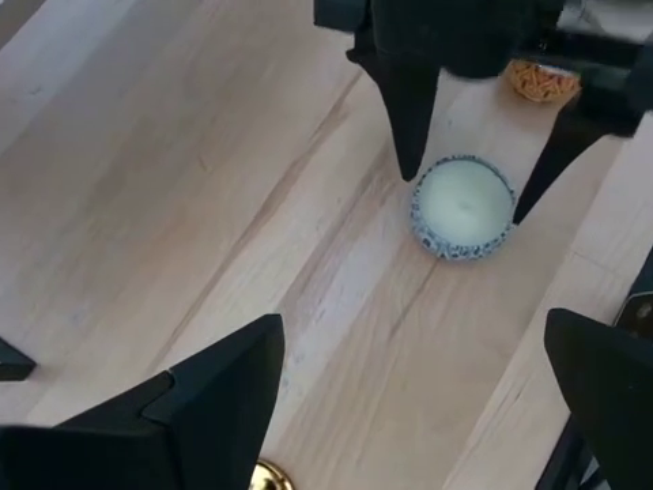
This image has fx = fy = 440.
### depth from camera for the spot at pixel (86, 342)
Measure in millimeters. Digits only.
295

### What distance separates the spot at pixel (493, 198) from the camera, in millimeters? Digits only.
257

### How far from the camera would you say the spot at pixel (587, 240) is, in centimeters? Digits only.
26.8

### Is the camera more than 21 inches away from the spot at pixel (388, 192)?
no

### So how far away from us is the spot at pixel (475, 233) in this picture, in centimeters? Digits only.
25.4

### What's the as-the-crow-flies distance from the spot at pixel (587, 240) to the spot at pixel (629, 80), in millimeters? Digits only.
147

